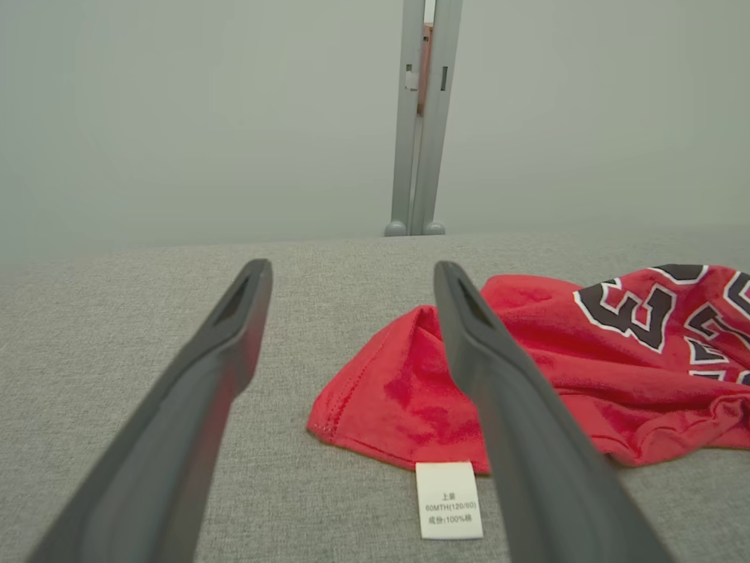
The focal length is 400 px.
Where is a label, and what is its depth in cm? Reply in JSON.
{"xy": [449, 502], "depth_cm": 17.4}
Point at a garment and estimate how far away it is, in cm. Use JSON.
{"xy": [691, 357], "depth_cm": 23.8}
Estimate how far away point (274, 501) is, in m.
0.181
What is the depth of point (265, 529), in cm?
17.1
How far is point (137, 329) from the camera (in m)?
0.285
